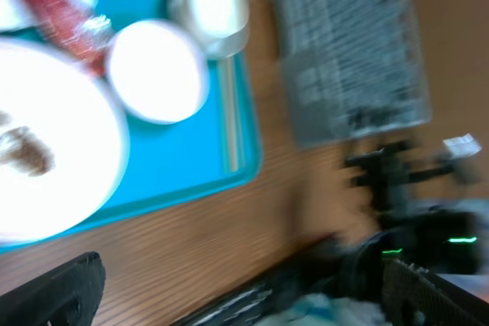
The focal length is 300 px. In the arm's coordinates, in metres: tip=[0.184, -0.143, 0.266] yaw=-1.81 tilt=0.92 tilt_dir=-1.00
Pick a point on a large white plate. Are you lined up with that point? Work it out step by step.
Large white plate: at (18, 78)
Where the gripper would land if lowered vertically: (61, 228)
Error right in the image ≈ -0.050 m
Error up in the image ≈ 0.143 m
Image right, in the arm's axes = (cos(yaw), sin(yaw)) = (cos(-1.81), sin(-1.81)) = (-0.237, -0.972)
Image up, in the arm's axes = (-sin(yaw), cos(yaw)) = (0.972, -0.237)
Move = error right × image right + error up × image up = -0.050 × (-0.237, -0.972) + 0.143 × (0.972, -0.237) = (0.151, 0.015) m
New position = tip + move = (0.184, -0.143) + (0.151, 0.015) = (0.335, -0.128) m
Distance to move = √(0.151² + 0.015²) = 0.152 m
Lined up (within 0.02 m)? 0.152 ≥ 0.02, so no
